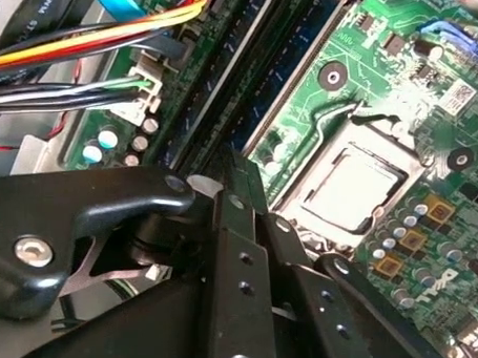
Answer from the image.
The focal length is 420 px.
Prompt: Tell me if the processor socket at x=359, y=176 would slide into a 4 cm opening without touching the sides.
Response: no

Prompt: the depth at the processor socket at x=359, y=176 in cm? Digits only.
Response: 18.5

